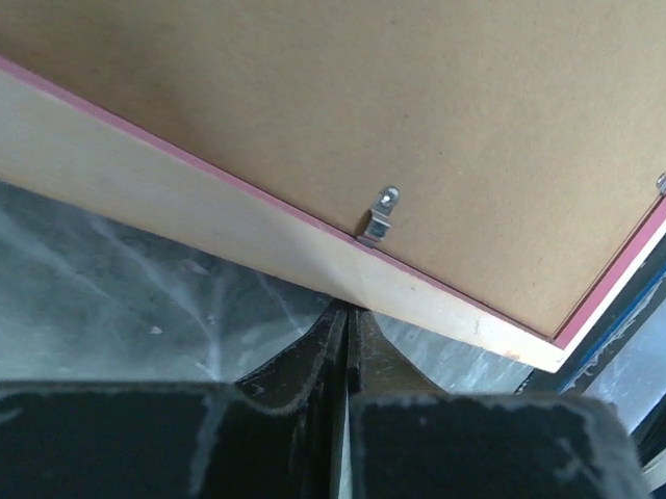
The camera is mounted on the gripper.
Operator: how far away is the spot at 129,201 from the camera in this shot
Tell me briefly.
Robot: Looks like 9 cm.
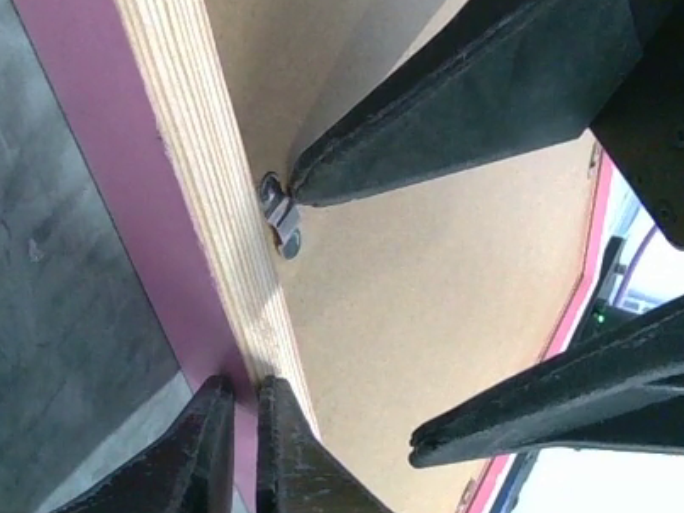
Operator: how far away is the spot at 501,7 from the camera in this shot
Tell me briefly.
Robot: Looks like 13 cm.
